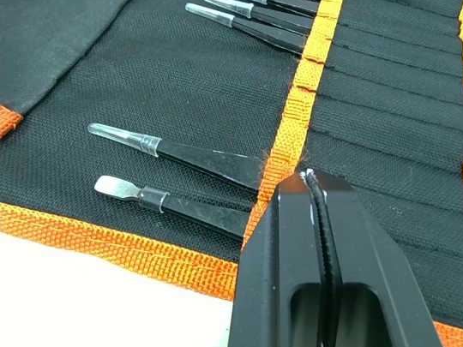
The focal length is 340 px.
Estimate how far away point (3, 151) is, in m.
0.102
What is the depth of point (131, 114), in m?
0.116
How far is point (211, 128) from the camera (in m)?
0.113
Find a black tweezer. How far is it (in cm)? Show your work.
Position in the image: (286, 40)
Edges: (185, 6), (304, 46)
Size in pixels = √((304 − 185)² + (46 − 6)²) = 126 px
Actual size ≈ 5.4 cm
Depth = focal length × actual size / size in pixels = 340 × 5.4 / 126 = 14.6 cm
